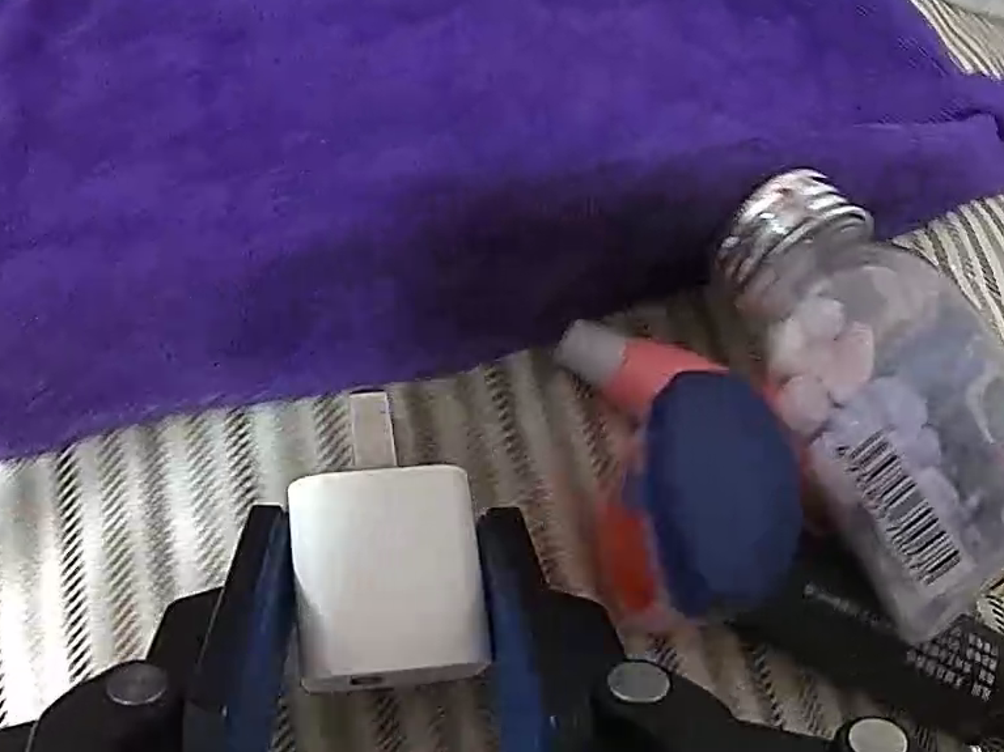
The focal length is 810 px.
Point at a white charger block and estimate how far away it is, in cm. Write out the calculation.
Location: (386, 576)
Edges: (291, 547), (474, 533)
Size in pixels = √((474 − 291)² + (547 − 533)²) = 184 px
True size ≈ 2.4 cm
Distance from the camera = focal length × true size ÷ size in pixels = 810 × 2.4 ÷ 184 = 10.6 cm
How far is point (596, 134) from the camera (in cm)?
17.6
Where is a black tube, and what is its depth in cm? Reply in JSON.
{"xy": [923, 661], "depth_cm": 10.9}
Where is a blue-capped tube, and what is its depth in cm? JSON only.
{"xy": [695, 505], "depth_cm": 9.7}
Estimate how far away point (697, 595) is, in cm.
9.5
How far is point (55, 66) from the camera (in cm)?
17.6
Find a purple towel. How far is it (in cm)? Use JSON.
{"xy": [262, 101], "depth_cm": 17.3}
